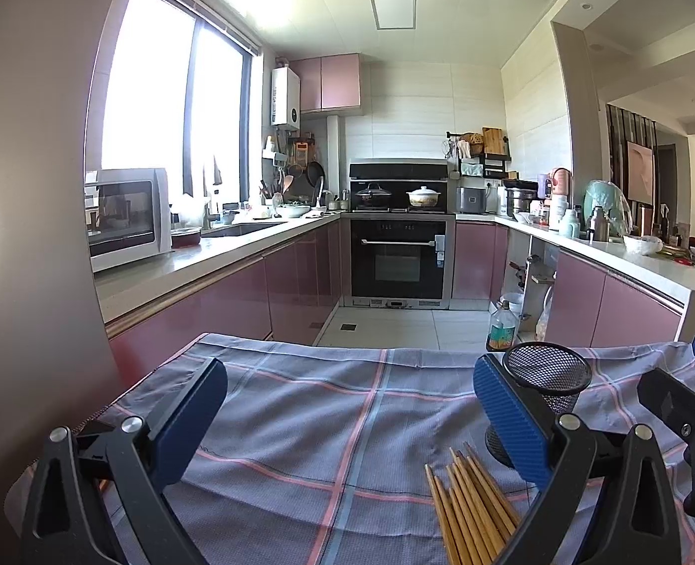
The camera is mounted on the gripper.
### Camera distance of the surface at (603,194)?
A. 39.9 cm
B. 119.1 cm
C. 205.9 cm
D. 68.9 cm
B

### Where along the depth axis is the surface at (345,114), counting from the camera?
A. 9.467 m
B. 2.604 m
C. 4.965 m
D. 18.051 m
B

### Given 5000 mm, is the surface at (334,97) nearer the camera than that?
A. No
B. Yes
B

